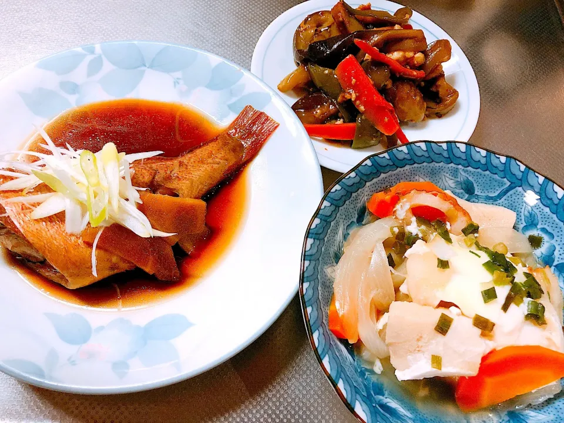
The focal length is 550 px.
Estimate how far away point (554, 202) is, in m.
0.319
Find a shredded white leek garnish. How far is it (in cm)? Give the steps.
Position in the image: (94, 251)
Endpoints: (94, 276), (100, 228)
Size in the image = sqrt((100 - 94)**2 + (276 - 228)**2) = 48 px
Actual size ~ 2.9 cm
Depth = focal length * actual size / size in the image = 550 * 2.9 / 48 = 33.2 cm
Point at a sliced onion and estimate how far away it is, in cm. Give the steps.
Position in the image: (357, 270)
Endpoints: (349, 339), (376, 221)
Size in the image = sqrt((376 - 349)**2 + (339 - 221)**2) = 121 px
Actual size ~ 6.7 cm
Depth = focal length * actual size / size in the image = 550 * 6.7 / 121 = 30.5 cm
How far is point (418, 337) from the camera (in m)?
0.273
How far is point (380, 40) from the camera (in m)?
0.420
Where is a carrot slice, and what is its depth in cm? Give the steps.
Position in the image: (393, 195)
Endpoints: (368, 208), (431, 182)
Size in the image = sqrt((431 - 368)**2 + (208 - 182)**2) = 68 px
Actual size ~ 4.0 cm
Depth = focal length * actual size / size in the image = 550 * 4.0 / 68 = 32.4 cm
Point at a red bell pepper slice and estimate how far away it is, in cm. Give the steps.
Position in the image: (366, 96)
Endpoints: (341, 61), (393, 133)
Size in the image = sqrt((393 - 341)**2 + (133 - 61)**2) = 89 px
Actual size ~ 6.6 cm
Depth = focal length * actual size / size in the image = 550 * 6.6 / 89 = 40.8 cm
